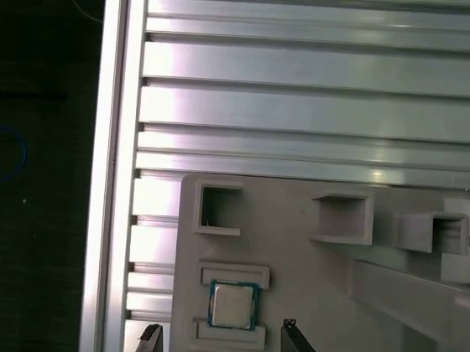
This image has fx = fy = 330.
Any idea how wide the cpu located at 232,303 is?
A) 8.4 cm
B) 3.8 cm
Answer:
B
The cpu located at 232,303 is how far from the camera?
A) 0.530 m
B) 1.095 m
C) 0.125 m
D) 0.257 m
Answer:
D
